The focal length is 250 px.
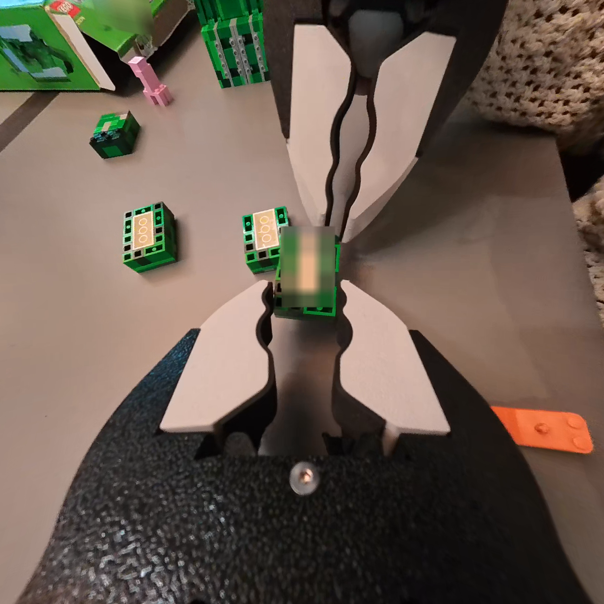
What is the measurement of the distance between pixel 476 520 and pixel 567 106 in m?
0.27

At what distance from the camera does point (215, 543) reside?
41 mm

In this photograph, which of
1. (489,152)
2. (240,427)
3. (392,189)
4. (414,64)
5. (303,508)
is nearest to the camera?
(303,508)

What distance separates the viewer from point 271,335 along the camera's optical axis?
4.36 inches

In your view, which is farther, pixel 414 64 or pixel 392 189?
pixel 392 189

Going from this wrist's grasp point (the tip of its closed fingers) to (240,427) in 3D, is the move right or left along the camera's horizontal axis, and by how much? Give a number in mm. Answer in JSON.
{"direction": "left", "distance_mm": 17}

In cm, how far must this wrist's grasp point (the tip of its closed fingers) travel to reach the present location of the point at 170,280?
10.8

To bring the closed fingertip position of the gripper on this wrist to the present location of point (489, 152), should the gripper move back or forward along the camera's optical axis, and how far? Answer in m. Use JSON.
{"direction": "forward", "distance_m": 0.055}

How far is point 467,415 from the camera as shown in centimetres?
6.5

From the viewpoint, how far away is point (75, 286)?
0.20 m

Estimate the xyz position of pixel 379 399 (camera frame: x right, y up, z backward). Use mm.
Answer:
(21, -27, -69)

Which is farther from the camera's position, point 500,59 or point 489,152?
point 489,152

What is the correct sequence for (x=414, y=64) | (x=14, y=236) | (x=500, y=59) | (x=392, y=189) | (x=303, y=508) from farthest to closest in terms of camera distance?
1. (x=14, y=236)
2. (x=500, y=59)
3. (x=392, y=189)
4. (x=414, y=64)
5. (x=303, y=508)

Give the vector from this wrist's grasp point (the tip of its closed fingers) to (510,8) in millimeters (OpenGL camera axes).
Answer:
(123, 165, -6)

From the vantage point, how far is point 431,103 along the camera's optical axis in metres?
0.11

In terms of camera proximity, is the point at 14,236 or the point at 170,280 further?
the point at 14,236

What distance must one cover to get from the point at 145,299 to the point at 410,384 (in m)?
0.18

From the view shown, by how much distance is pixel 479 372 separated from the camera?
5.33 inches

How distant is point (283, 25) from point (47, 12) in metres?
0.35

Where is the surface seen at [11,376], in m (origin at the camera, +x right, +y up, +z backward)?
(-0.197, -0.050, -0.172)

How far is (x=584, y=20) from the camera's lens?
0.15m

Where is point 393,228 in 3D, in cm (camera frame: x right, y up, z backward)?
(6.6, 5.3, -18.2)

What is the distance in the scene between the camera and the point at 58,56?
11.76 inches

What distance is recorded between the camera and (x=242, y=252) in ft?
0.62

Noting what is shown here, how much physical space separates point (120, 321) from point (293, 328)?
0.409ft

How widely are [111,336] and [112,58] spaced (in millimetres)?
357
